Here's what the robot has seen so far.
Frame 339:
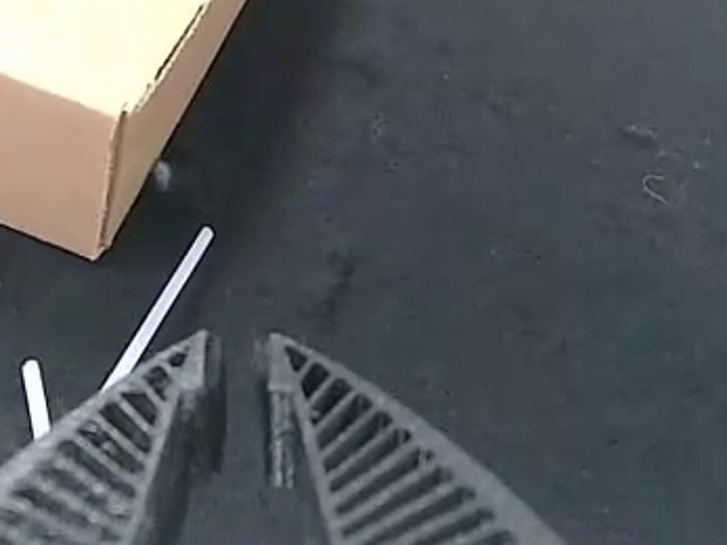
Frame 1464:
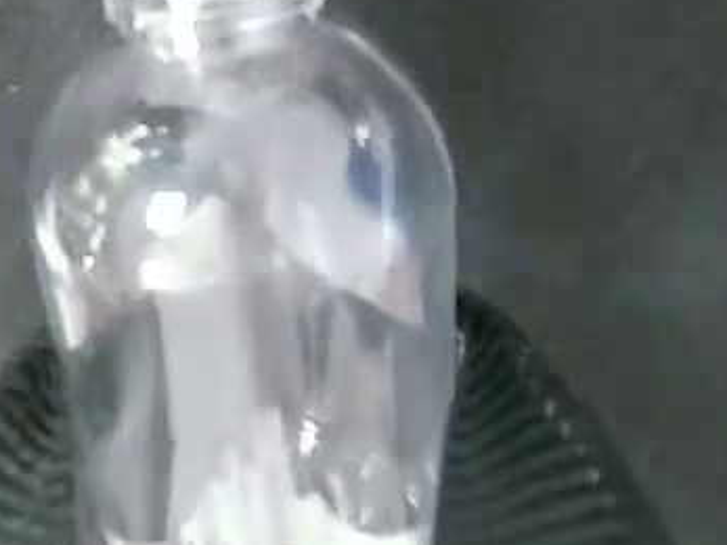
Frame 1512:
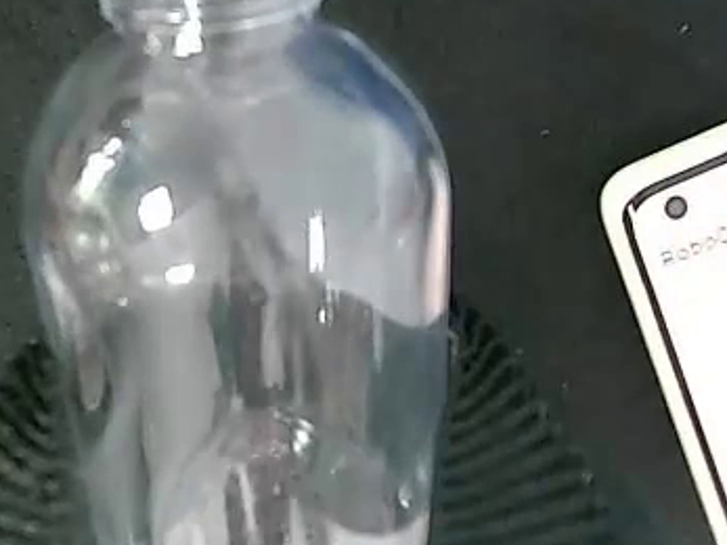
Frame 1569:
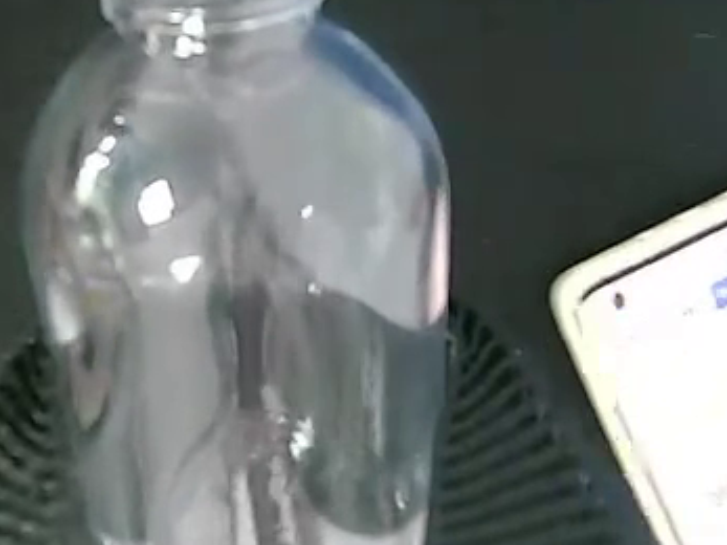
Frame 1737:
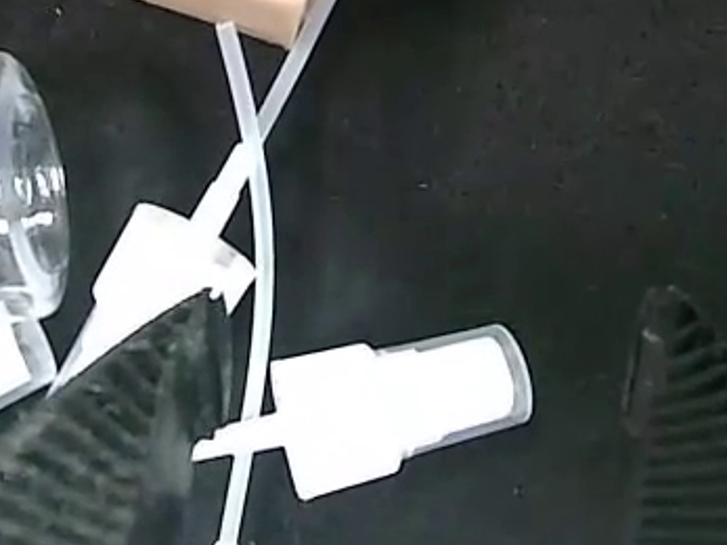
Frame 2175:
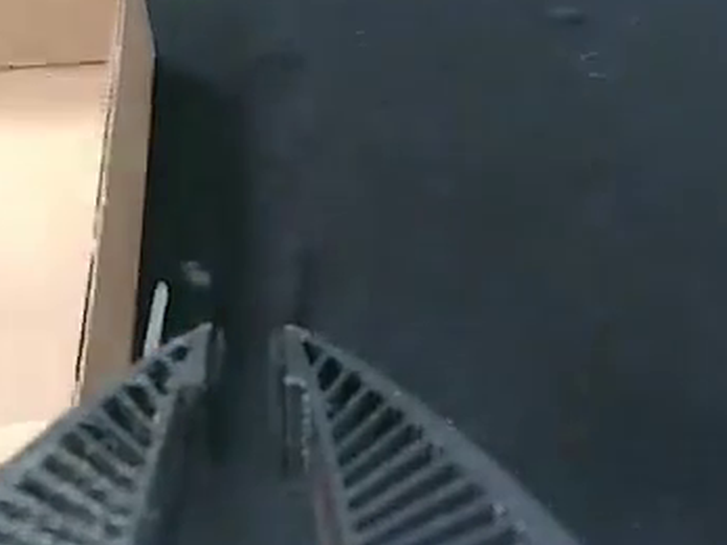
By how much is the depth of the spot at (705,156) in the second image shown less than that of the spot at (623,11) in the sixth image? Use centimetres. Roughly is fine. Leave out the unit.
19
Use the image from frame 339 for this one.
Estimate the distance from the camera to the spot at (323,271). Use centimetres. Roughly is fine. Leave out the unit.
23
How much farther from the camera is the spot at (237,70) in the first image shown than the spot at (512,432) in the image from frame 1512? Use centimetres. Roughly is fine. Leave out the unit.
15
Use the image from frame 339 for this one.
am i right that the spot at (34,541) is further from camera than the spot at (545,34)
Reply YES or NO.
NO.
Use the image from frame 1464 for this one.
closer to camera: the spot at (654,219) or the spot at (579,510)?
spot at (579,510)
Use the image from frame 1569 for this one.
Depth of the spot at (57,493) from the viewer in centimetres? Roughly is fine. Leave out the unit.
10
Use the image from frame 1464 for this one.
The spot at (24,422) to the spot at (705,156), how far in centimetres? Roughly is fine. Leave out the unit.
9
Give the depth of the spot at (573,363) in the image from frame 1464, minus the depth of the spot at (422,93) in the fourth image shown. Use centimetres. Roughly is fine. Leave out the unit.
-7
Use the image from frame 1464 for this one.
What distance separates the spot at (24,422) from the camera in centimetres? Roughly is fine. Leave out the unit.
11
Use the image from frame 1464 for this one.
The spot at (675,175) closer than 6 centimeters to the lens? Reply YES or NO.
NO.
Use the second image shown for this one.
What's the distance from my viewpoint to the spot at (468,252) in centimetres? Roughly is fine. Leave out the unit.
14
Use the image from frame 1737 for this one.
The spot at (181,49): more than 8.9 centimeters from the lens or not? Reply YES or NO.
YES.
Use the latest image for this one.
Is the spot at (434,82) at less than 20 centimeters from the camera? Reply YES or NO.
NO.
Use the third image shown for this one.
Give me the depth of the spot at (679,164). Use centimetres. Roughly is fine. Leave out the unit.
20
